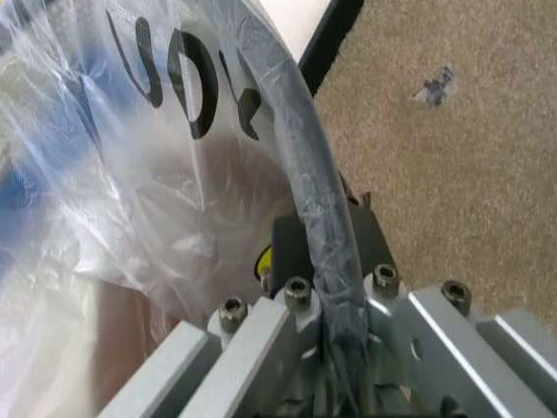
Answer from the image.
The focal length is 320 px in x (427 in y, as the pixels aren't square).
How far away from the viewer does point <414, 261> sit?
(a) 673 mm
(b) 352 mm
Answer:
(b) 352 mm
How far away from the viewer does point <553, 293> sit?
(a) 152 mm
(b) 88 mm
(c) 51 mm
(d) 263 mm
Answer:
(d) 263 mm
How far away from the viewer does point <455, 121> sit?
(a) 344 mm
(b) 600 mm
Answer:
(a) 344 mm
